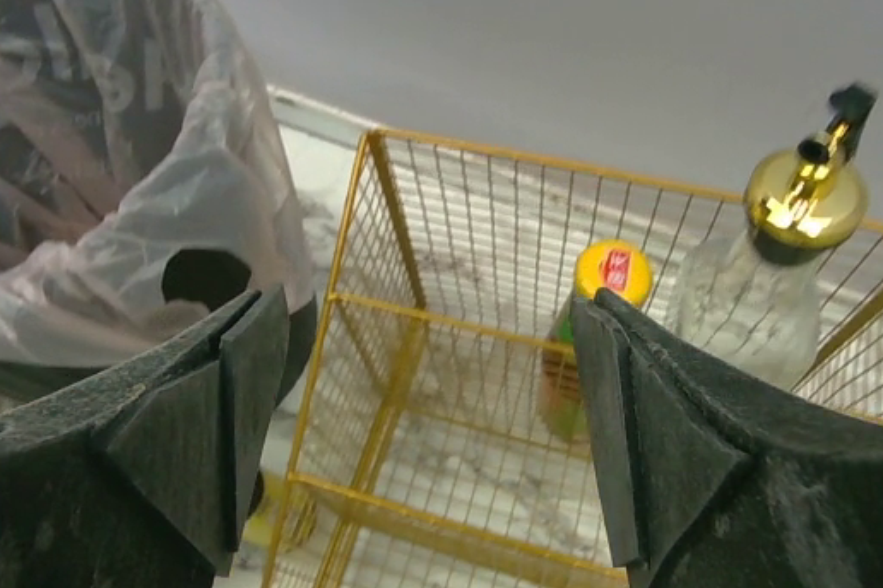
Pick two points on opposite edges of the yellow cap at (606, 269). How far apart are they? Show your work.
Actual size ≈ 3.1 cm
Endpoints: (578, 265), (650, 276)
Apparent size = √((650 − 578)² + (276 − 265)²) = 73 px
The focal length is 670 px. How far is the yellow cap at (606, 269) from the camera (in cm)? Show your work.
Distance from the camera = focal length × actual size ÷ apparent size = 670 × 3.1 ÷ 73 = 28.5 cm
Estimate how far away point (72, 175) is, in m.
0.461
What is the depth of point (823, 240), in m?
0.207
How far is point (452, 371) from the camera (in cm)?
49.8
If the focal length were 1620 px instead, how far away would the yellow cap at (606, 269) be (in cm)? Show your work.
Distance from the camera = focal length × actual size ÷ apparent size = 1620 × 3.1 ÷ 73 = 68.8 cm
